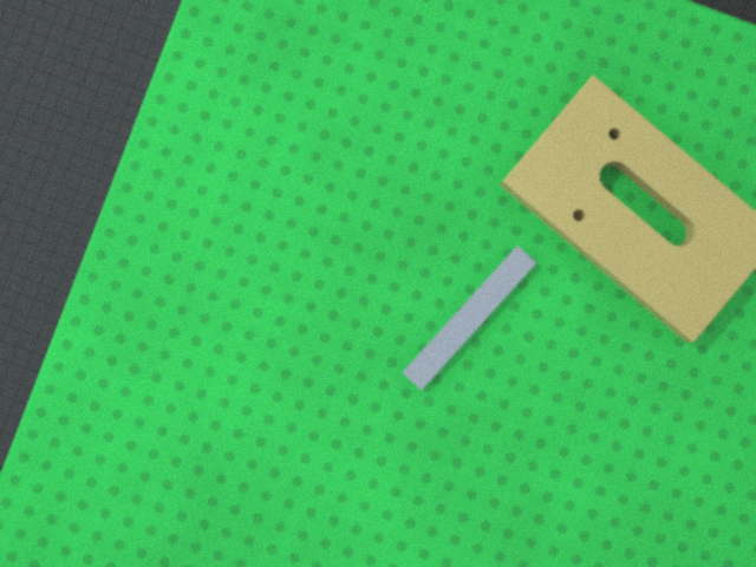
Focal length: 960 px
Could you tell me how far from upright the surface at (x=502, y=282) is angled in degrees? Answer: Approximately 90°
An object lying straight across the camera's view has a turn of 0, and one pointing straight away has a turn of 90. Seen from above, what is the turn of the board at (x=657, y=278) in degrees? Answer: Approximately 40°
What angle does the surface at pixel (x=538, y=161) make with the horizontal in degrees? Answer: Approximately 0°
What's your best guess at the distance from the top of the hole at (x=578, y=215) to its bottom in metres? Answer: Approximately 0.008 m
